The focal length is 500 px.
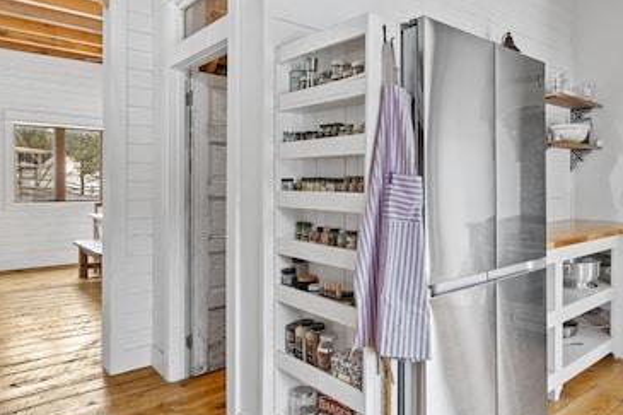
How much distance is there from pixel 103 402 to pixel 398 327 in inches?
81.6

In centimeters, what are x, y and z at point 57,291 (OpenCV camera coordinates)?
(-277, 92, 601)

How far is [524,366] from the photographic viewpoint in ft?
6.98

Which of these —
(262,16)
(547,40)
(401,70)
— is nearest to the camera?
(401,70)

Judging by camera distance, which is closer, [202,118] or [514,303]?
[514,303]

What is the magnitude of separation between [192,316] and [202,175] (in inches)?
35.6

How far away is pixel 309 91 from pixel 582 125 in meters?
2.61

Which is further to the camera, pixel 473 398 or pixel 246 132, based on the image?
pixel 246 132

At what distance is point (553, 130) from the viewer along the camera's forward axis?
3.61m

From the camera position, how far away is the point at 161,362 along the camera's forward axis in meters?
3.37

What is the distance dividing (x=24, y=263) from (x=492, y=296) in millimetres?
7261

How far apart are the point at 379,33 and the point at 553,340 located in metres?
1.91

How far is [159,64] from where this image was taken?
3322mm

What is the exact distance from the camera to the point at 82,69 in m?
7.88

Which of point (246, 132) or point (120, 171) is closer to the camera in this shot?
point (246, 132)

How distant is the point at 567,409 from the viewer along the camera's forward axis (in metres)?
2.55

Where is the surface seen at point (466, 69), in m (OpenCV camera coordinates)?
(0.61, -0.54, 1.85)

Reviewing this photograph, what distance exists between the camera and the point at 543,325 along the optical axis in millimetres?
2260

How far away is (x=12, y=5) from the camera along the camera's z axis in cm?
572

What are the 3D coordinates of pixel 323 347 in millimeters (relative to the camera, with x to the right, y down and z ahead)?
(61, 571, 2059)

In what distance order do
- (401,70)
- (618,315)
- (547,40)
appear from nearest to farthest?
(401,70) → (618,315) → (547,40)

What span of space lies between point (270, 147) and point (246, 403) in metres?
1.20

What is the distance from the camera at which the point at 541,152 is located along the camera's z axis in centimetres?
225
